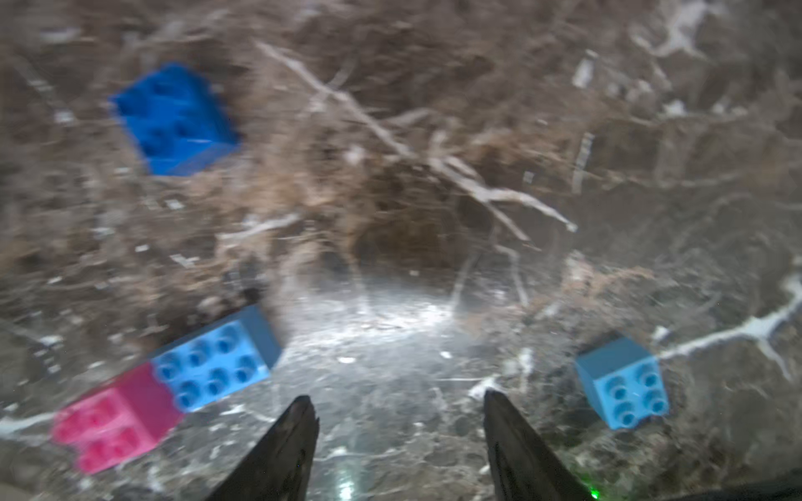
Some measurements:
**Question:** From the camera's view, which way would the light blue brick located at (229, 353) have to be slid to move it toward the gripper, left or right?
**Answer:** right

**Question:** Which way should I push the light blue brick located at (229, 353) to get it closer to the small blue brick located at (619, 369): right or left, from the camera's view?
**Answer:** right

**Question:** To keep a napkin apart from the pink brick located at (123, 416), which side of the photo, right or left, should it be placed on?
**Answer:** right

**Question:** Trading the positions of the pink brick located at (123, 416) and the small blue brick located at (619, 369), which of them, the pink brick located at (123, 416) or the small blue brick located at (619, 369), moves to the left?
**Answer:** the small blue brick

